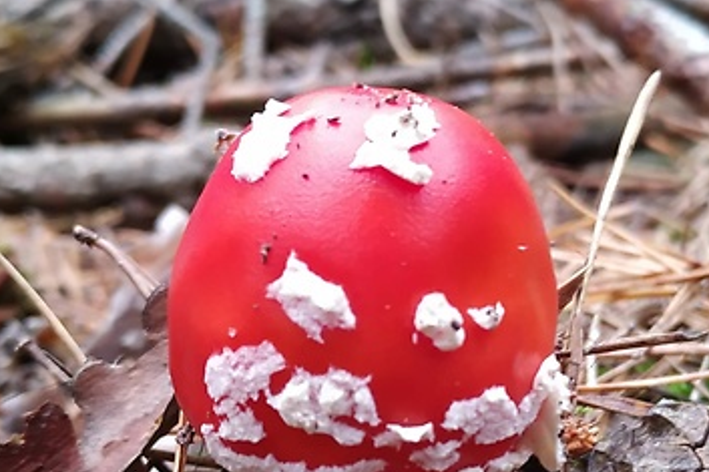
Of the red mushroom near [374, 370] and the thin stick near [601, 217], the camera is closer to the red mushroom.
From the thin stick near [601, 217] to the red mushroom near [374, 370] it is 0.066 m.
